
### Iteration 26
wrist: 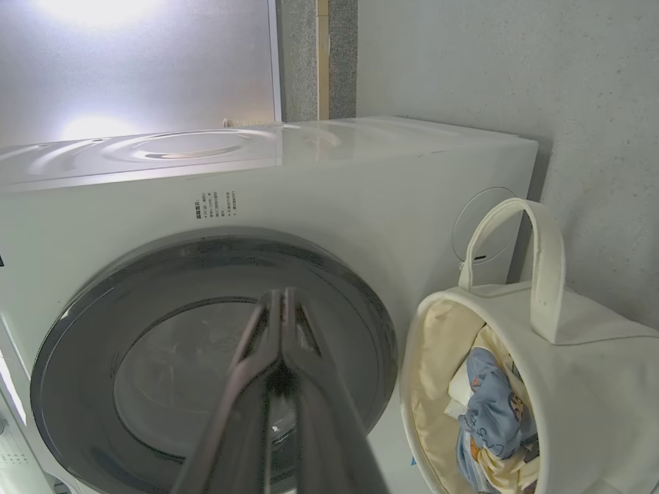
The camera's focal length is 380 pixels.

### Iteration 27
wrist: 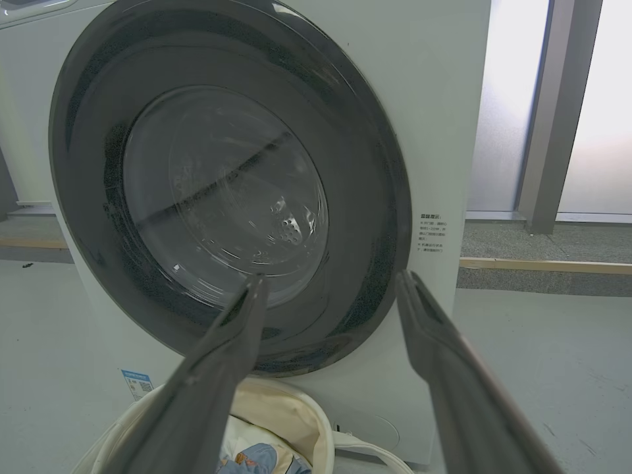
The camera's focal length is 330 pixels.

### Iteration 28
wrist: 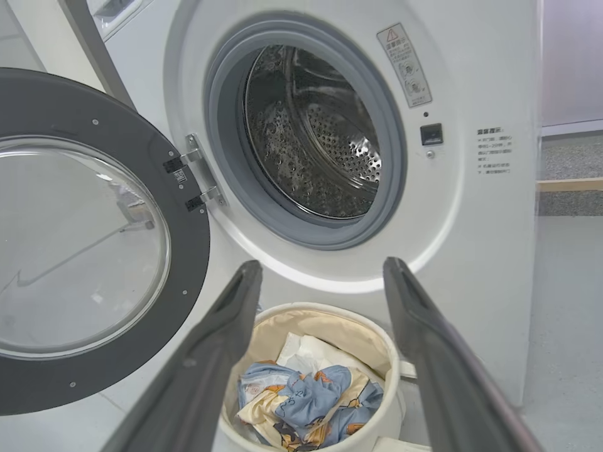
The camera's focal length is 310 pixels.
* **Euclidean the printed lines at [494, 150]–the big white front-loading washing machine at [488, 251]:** 11.8 cm
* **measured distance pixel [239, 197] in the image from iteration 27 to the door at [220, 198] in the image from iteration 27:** 3.0 cm
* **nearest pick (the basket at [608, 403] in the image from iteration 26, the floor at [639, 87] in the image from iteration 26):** the basket
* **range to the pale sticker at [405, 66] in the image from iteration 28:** 29.7 cm
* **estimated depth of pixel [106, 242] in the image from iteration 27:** 47.8 cm
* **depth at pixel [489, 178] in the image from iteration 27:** 123.6 cm
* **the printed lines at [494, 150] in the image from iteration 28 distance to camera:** 27.9 cm
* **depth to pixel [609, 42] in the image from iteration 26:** 45.8 cm
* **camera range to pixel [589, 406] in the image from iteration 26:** 33.9 cm
